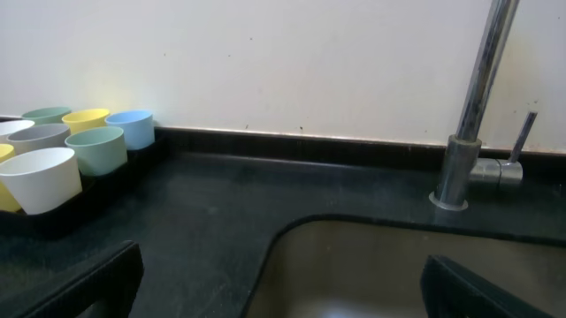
* **L/R offset from the jaws to the tall tap seen at x=468, y=124:** right: 22.4cm
* **the tall tap seen at x=468, y=124 along-axis offset from the jaw tips:** 26.4cm
